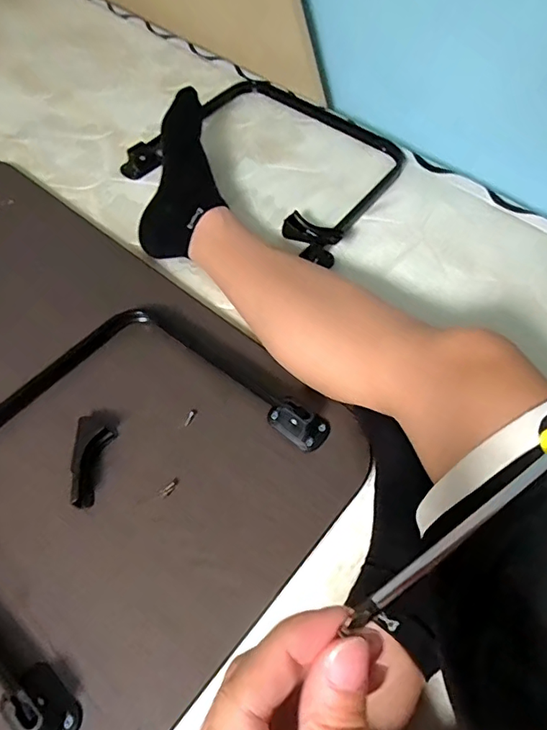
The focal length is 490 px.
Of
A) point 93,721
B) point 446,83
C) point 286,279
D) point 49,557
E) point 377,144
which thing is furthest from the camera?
point 377,144

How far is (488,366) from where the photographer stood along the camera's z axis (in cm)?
37.7

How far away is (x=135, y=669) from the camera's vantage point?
373 millimetres

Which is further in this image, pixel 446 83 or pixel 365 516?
pixel 446 83

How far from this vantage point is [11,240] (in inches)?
24.72

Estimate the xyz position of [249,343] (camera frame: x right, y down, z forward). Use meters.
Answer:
(-0.026, -0.024, 0.535)

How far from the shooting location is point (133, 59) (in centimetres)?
83.5

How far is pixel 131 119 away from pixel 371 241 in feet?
1.415

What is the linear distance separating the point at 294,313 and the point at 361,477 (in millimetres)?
166

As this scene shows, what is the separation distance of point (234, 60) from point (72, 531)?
0.790 metres

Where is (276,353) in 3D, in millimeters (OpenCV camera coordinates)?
(3, -11, 505)

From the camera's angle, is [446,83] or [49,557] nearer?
[49,557]

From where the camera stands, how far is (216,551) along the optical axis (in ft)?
1.391

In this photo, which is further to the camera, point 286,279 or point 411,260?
point 411,260

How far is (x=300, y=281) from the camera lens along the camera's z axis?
498 mm

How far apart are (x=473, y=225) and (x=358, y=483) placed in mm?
367

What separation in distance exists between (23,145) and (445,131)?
23.53 inches

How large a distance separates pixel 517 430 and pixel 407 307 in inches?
9.57

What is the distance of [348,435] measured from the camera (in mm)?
467

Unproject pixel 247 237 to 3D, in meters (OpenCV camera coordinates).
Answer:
(-0.030, -0.145, 0.558)

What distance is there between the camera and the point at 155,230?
626 millimetres

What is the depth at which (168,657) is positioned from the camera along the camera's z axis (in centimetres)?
37.9

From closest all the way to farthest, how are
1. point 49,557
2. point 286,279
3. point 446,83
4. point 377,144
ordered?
point 49,557, point 286,279, point 446,83, point 377,144
